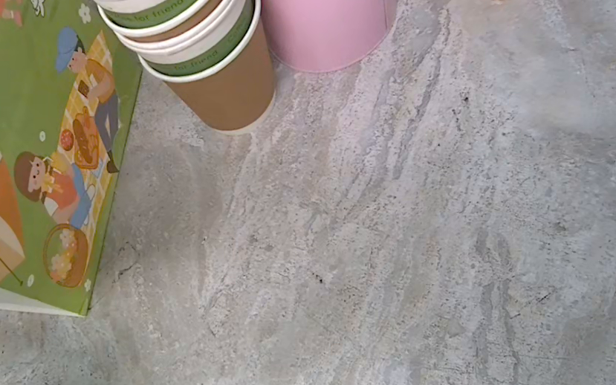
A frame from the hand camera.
Estimate how far the spot at x=45, y=358 lies from the spot at x=424, y=374 in the physical scene. I need it in m.
Answer: The direct distance between the spot at x=424, y=374 and the spot at x=45, y=358 works out to 0.261 meters.
Verify: the spot at x=424, y=374 has smaller depth from the camera than the spot at x=50, y=322.
Answer: yes
Estimate how far the spot at x=238, y=10 lies from the spot at x=99, y=21 in the physical scene. I need it in m.
Answer: The distance separating the spot at x=99, y=21 and the spot at x=238, y=10 is roughly 0.156 meters.
Kindly provide the distance between the spot at x=536, y=369 and the spot at x=387, y=76. I need it in m.
Answer: distance from the spot at x=536, y=369 to the spot at x=387, y=76 is roughly 0.197 meters
